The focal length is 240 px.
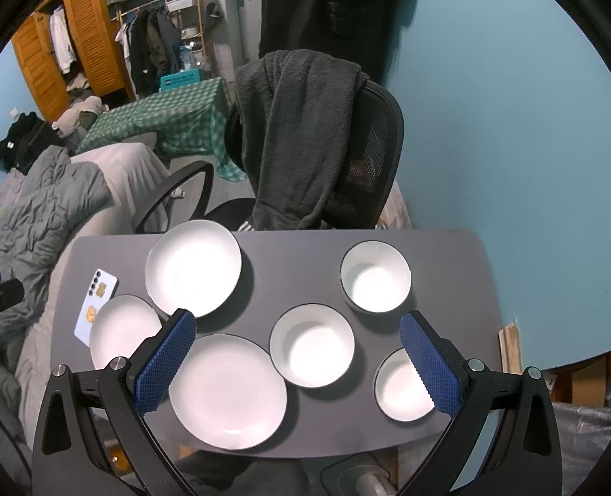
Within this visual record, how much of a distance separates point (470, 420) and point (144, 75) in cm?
231.5

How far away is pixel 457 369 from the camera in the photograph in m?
0.063

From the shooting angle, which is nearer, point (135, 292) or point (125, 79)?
point (135, 292)

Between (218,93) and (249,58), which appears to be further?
(249,58)

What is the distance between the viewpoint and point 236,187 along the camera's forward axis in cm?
133.3

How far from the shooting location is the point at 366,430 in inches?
11.06

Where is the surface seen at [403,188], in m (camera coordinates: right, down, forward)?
(0.340, -0.205, 0.789)

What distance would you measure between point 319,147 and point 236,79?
0.246 m

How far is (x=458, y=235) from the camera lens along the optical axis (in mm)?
439

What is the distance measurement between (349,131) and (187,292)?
1.319 ft

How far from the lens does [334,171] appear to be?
1.594ft

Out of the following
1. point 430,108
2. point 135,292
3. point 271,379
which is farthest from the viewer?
point 430,108

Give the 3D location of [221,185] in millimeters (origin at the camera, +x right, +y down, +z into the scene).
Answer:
(-484, -361, 1337)

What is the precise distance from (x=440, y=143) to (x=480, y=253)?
0.313 m

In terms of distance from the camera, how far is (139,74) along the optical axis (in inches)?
49.29

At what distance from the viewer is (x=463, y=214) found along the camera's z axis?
0.492m

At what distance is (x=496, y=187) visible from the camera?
0.368 meters

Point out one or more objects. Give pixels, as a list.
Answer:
- blue wall (527, 146)
